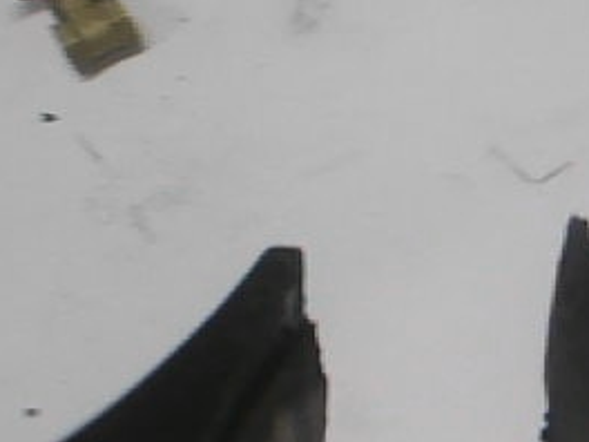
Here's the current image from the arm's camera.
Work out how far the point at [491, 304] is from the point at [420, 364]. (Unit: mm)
35 mm.
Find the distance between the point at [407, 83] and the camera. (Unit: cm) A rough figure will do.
48 cm.
